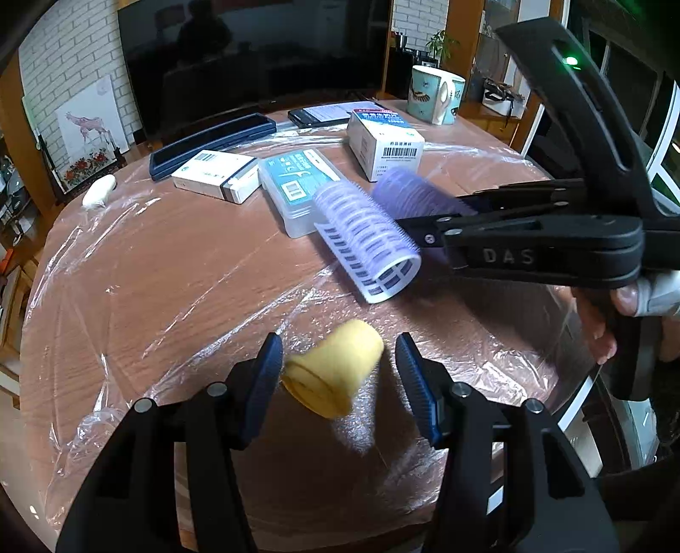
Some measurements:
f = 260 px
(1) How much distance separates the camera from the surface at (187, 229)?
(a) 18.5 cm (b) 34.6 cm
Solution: (a) 18.5 cm
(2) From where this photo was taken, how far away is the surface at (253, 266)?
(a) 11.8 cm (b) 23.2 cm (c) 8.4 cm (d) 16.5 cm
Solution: (d) 16.5 cm
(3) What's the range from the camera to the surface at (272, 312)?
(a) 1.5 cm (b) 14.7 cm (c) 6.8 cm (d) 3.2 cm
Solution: (b) 14.7 cm
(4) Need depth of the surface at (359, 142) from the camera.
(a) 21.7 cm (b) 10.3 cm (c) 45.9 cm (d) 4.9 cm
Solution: (a) 21.7 cm
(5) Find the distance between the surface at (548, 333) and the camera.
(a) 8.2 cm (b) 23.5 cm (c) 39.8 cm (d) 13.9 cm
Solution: (d) 13.9 cm
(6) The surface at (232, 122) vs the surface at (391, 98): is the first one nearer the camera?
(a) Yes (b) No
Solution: (a) Yes
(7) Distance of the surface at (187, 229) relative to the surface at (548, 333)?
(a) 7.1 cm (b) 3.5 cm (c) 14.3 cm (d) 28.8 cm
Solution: (d) 28.8 cm
